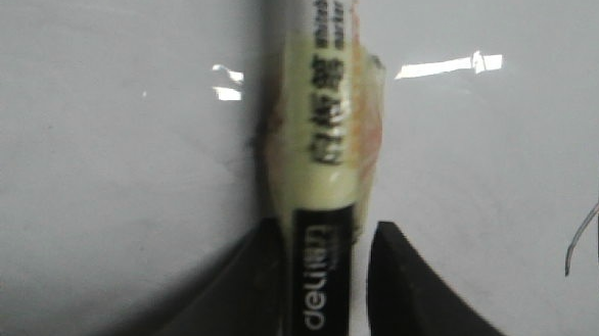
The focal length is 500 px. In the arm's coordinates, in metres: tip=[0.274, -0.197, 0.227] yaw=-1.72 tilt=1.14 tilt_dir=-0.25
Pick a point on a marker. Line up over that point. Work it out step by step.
Marker: pixel (317, 186)
Where the gripper would land: (326, 257)
Error right in the image ≈ -0.008 m
Error up in the image ≈ 0.001 m
Image right, in the arm's axes = (cos(yaw), sin(yaw)) = (cos(-1.72), sin(-1.72)) = (-0.149, -0.989)
Image up, in the arm's axes = (-sin(yaw), cos(yaw)) = (0.989, -0.149)
Move = error right × image right + error up × image up = -0.008 × (-0.149, -0.989) + 0.001 × (0.989, -0.149) = (0.002, 0.008) m
Target = tip + move = (0.274, -0.197) + (0.002, 0.008) = (0.276, -0.189) m
Length of the move = √(0.002² + 0.008²) = 0.008 m
Already lined up (within 0.02 m)? 0.008 < 0.02, so yes
